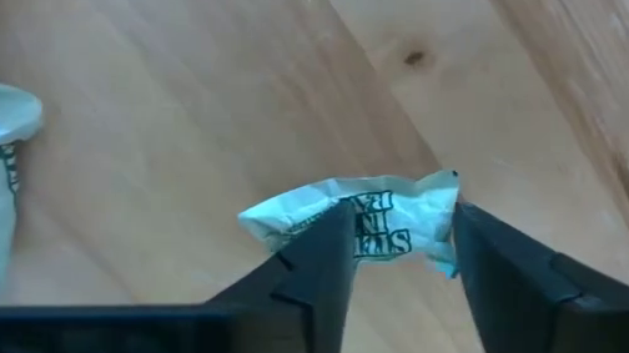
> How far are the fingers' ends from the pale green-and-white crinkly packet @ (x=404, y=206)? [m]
0.010
